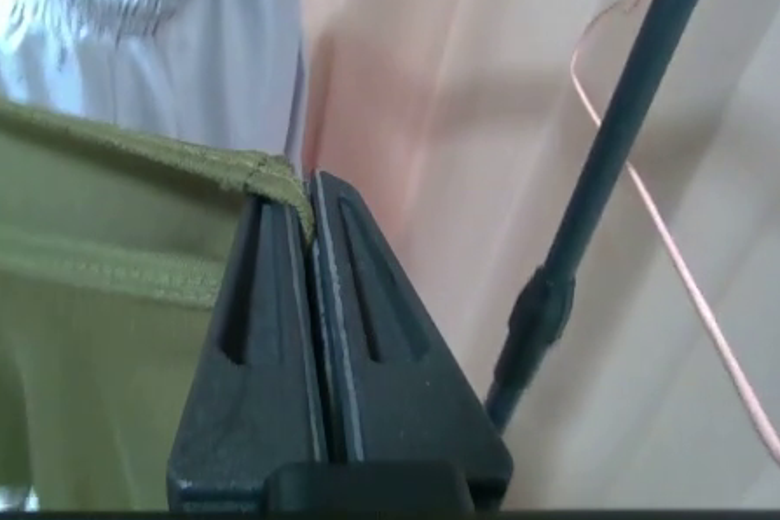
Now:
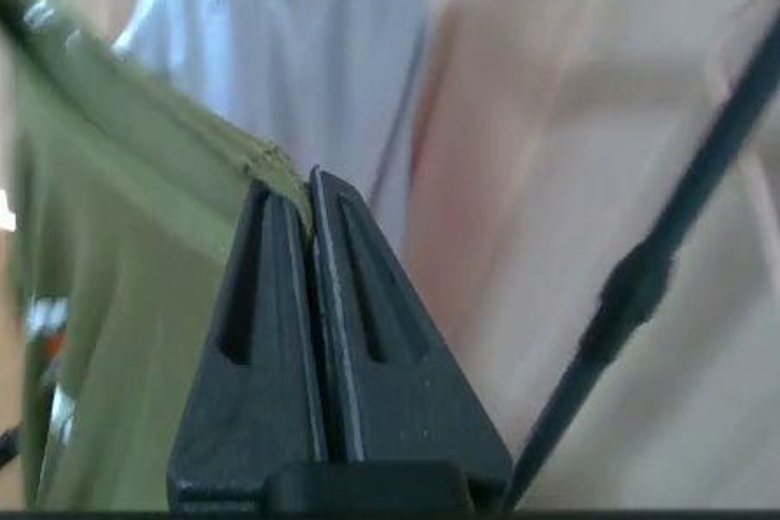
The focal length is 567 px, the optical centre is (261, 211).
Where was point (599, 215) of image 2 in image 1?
[489, 227]
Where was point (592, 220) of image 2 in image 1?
[484, 232]
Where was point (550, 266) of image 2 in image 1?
[451, 280]
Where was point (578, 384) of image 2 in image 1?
[498, 410]
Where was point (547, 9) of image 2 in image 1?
[417, 32]
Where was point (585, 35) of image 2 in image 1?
[456, 55]
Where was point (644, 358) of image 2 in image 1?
[547, 358]
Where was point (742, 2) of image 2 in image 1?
[589, 17]
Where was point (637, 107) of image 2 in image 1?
[511, 120]
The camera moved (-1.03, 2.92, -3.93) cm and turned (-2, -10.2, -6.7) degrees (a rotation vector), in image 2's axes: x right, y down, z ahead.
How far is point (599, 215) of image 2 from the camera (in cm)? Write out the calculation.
In image 1: (489, 227)
Lens distortion: small
Without the rotation = (489, 227) rotated by (2, 10.2, 6.7) degrees = (613, 243)
Parallax in y = 243 - 215 = 28 px
Pixels from centre = 243 - 211 = 32 px
Depth = (focal length * move down - pixels from centre * move ahead) / parallax = (567 * 2.92 - 32 * (-3.93)) / 28 = (1655.64 - (-125.76)) / 28 = 1781.4 / 28 = 63.6 cm
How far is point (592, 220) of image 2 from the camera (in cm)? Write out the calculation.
In image 1: (484, 232)
Lens distortion: small
Without the rotation = (484, 232) rotated by (2, 10.2, 6.7) degrees = (607, 248)
Parallax in y = 248 - 220 = 28 px
Pixels from centre = 248 - 211 = 37 px
Depth = (focal length * move down - pixels from centre * move ahead) / parallax = (567 * 2.92 - 37 * (-3.93)) / 28 = (1655.64 - (-145.41)) / 28 = 1801.05 / 28 = 64.3 cm
